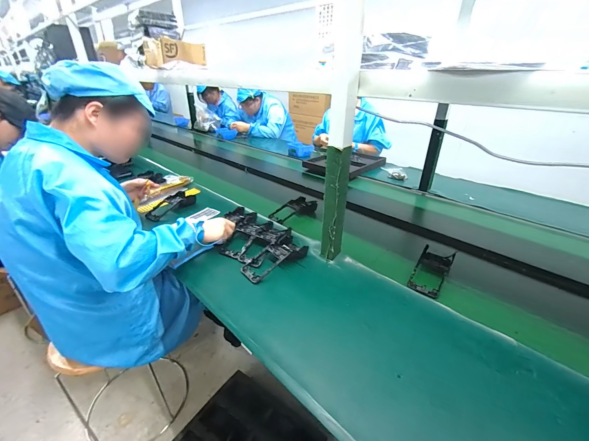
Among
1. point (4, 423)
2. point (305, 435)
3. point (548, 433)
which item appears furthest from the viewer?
point (4, 423)

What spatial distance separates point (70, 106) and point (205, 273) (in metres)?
0.54

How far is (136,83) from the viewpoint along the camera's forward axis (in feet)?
2.58

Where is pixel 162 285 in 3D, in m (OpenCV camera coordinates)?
(-0.407, 0.200, 0.851)

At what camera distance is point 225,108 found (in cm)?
260.0

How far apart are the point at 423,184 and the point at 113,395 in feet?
5.17

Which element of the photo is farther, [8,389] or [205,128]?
[205,128]

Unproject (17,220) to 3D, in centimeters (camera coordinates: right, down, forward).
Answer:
(-59.2, 0.1, 58.9)

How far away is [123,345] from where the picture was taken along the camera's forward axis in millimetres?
795

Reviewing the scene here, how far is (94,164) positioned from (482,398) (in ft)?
3.22

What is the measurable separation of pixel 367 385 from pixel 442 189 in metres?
1.02

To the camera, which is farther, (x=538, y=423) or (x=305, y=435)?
(x=305, y=435)

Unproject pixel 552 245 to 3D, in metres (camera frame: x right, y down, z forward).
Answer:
(0.979, 0.094, 1.048)

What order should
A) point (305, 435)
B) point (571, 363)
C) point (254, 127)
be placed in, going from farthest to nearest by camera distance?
1. point (254, 127)
2. point (305, 435)
3. point (571, 363)

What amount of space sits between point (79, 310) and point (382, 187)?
3.911 ft

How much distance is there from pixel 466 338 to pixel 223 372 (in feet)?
3.48

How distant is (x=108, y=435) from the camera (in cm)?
101.9

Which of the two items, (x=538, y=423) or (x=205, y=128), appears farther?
(x=205, y=128)

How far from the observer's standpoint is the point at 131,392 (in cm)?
115.0

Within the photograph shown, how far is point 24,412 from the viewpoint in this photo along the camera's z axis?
1082 millimetres

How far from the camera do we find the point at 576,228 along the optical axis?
3.367 ft

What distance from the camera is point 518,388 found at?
0.46m

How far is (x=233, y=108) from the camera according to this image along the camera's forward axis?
8.520ft
